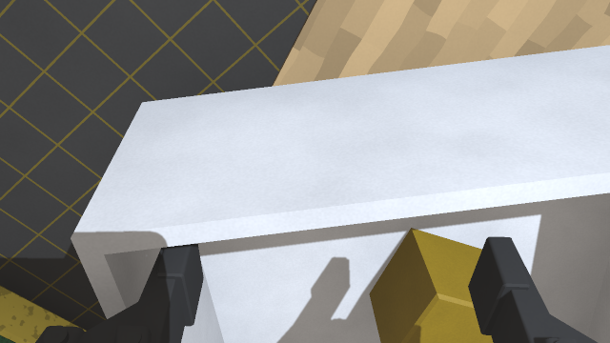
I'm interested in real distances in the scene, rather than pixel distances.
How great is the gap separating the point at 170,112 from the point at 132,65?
23 mm

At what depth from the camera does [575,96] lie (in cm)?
14.3

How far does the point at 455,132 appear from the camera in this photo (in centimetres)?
13.3

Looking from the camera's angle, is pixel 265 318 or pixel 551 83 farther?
pixel 265 318

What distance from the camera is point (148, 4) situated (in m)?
0.159

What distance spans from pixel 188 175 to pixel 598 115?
108mm

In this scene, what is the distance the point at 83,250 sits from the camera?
4.43 inches

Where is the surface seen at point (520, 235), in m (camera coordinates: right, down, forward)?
(0.091, 0.027, 0.213)

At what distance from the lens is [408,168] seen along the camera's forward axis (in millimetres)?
120

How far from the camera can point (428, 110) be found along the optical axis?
146mm

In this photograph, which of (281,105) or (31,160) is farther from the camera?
(31,160)

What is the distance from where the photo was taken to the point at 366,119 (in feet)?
0.475

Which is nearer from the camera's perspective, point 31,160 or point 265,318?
point 31,160

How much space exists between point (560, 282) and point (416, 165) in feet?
0.490

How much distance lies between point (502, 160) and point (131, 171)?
94 millimetres

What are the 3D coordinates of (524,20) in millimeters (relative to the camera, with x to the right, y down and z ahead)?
(73, -50, 167)

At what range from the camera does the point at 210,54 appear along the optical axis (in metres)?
0.169

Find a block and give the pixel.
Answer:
(427, 292)
